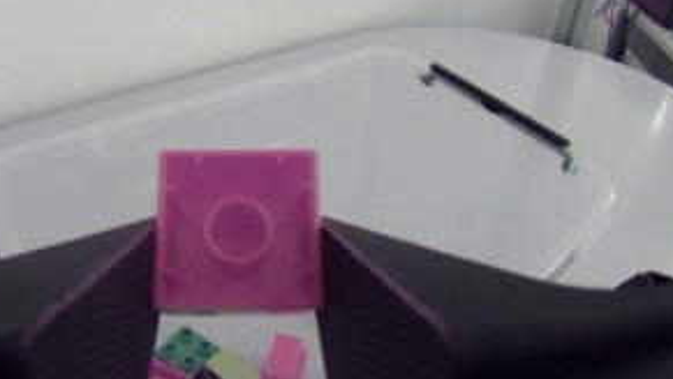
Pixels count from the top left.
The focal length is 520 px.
From the camera, how far is point x=463, y=146? (Unit: centimeters) No need to be exact.
The z-distance from the camera to point x=463, y=146 is 33 cm.
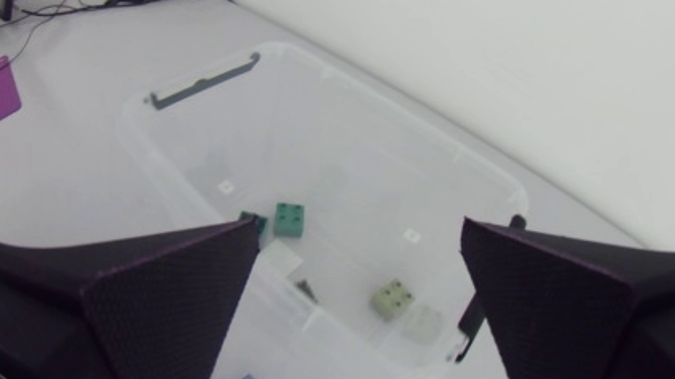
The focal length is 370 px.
From the camera, how far is the container at x=187, y=119? (Unit: centimeters) No need to be exact.
The z-distance from the camera to the container at x=187, y=119 is 31 cm.
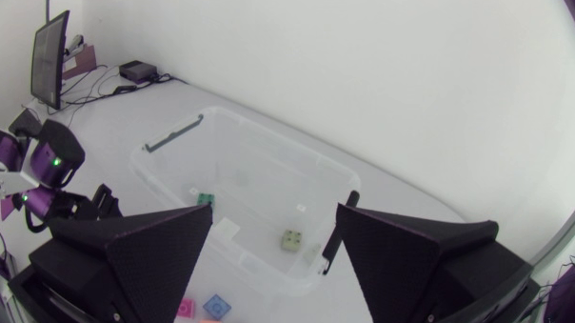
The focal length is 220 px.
From the camera, how far is point x=249, y=191? (Unit: centimeters) No need to be exact.
The z-distance from the camera to point x=249, y=191 is 41 cm.
